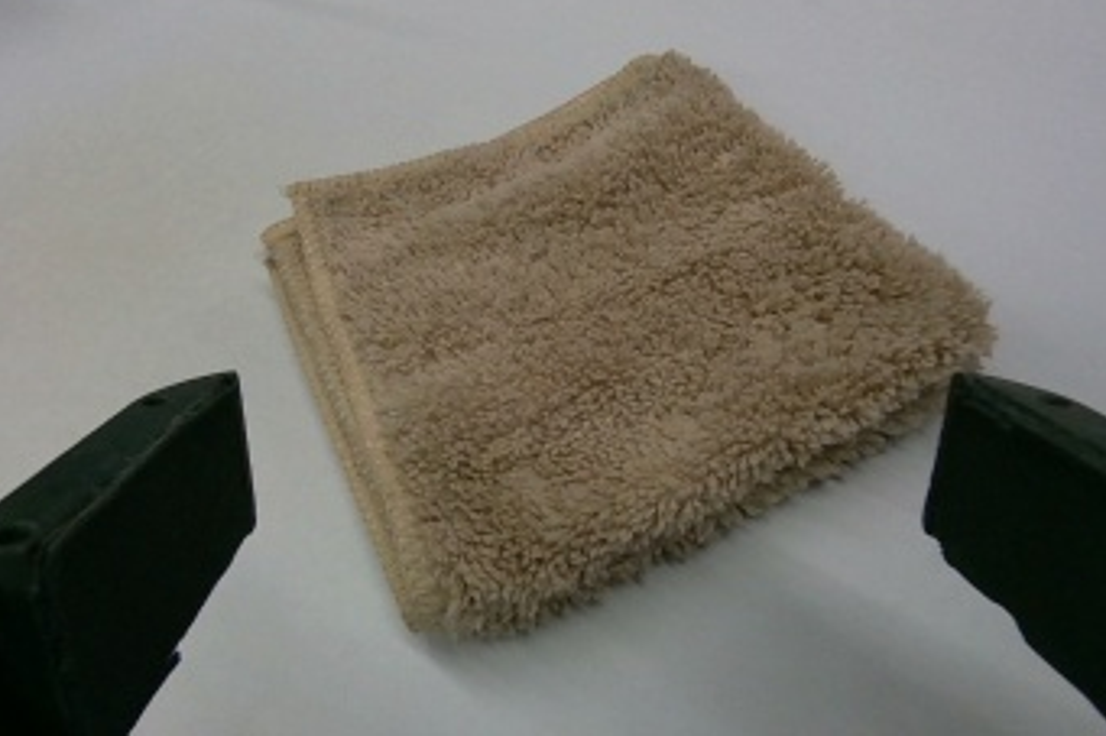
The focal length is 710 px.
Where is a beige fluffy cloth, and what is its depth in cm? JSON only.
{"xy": [621, 329], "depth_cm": 15.3}
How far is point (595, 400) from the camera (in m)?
0.144
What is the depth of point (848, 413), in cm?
13.4
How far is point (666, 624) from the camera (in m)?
0.127
